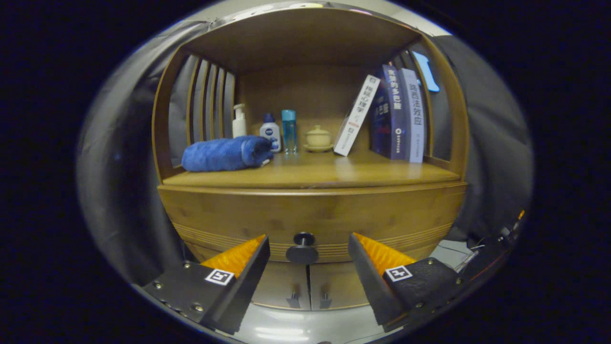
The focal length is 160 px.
depth reading for the spot at pixel 211,229 = 7.9 inches
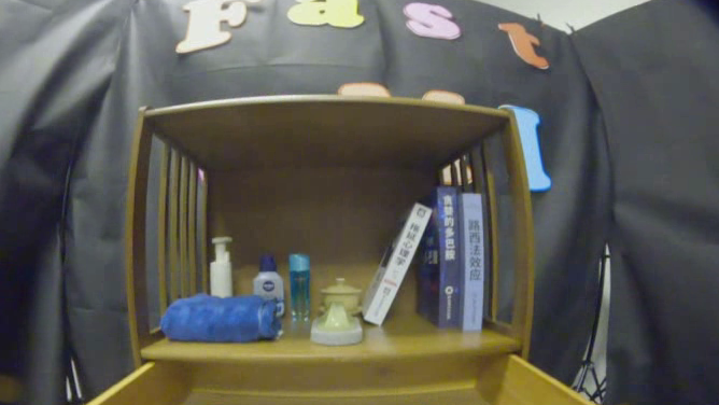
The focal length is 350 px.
depth reading for the spot at pixel 174,220 = 21.6 inches
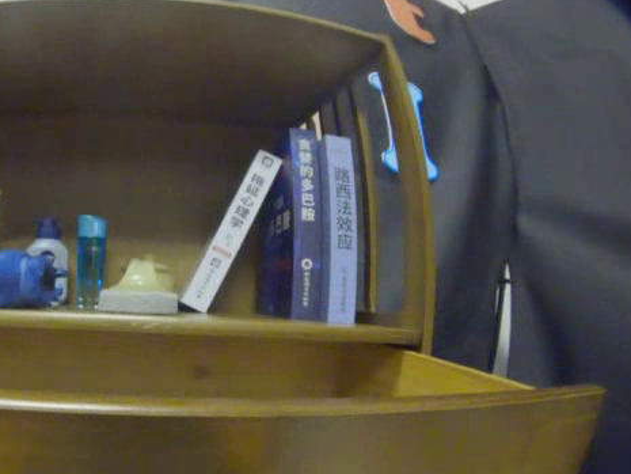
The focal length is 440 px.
depth reading for the spot at pixel 206,250 = 20.8 inches
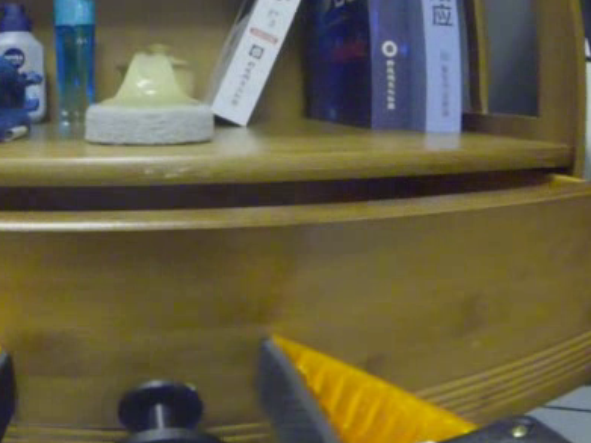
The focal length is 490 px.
depth reading for the spot at pixel 0,159 = 7.1 inches
